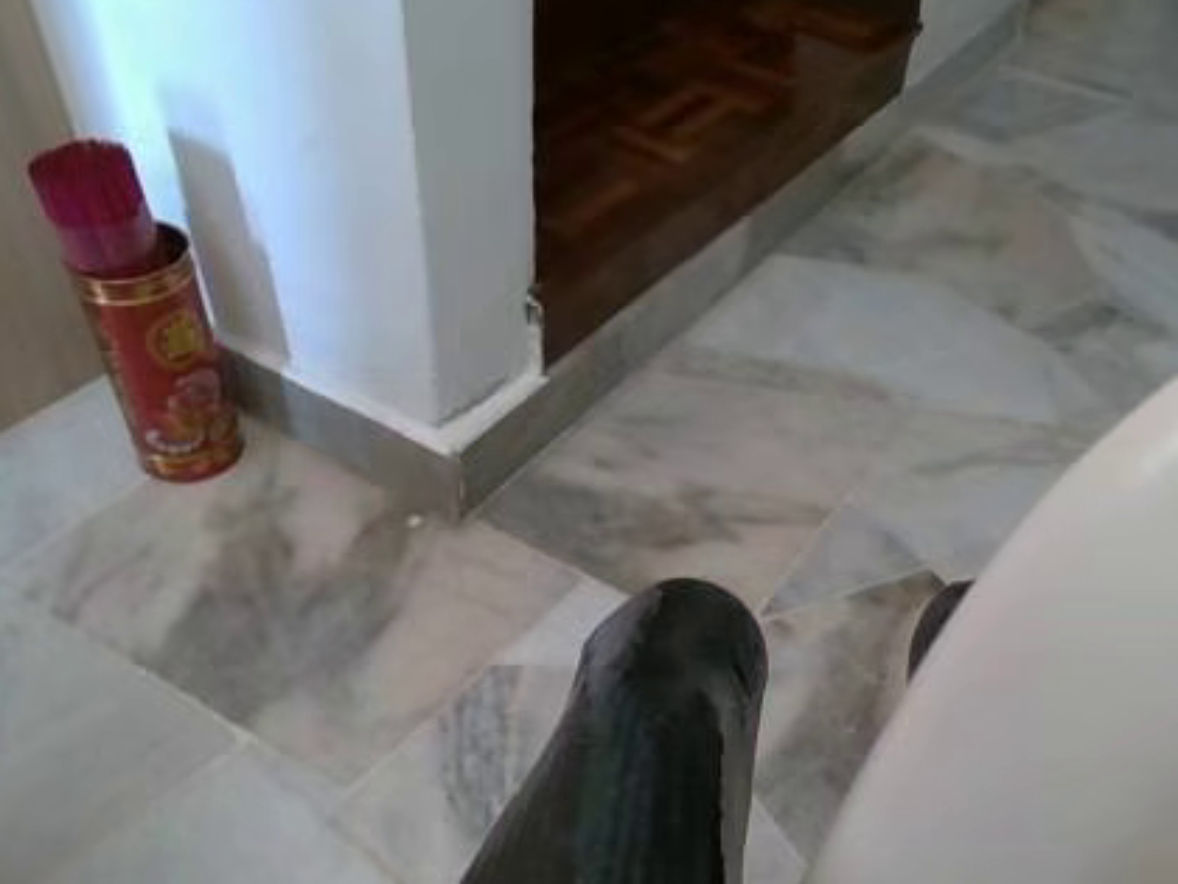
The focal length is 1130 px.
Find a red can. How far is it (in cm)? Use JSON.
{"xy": [152, 324], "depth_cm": 98.1}
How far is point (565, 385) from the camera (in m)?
1.177
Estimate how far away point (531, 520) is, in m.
1.129
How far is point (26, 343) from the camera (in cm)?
112.0
